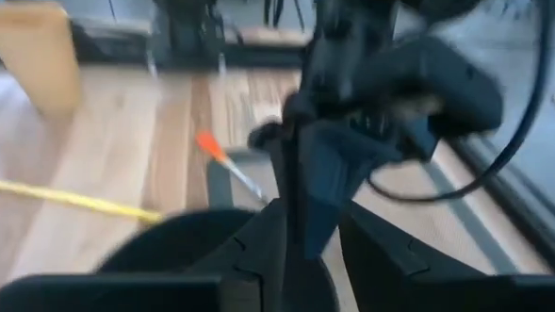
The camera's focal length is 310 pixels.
Q: What's the distance to pixel (58, 21) from the camera position? (in m) Format: JSON
A: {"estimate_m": 0.343}
Q: Pixel (363, 131) is how far from the camera? (in m) Format: JSON
A: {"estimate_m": 0.159}
Q: How far does the camera sit from pixel (273, 156)? (in m) Format: JSON
A: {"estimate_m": 0.198}
Q: How far from pixel (205, 100) is pixel (293, 147)? (in m) Format: JSON
A: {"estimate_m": 0.294}
Q: Tell me the distance between pixel (363, 131) and pixel (273, 156). (in m) Format: JSON
A: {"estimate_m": 0.063}
Q: How far into the scene is pixel (293, 147), counting from the camera? (in m) Format: JSON
A: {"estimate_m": 0.180}
Q: Is pixel (127, 156) or is pixel (401, 294) the farther one from the camera? Format: JSON
A: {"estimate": "pixel (127, 156)"}
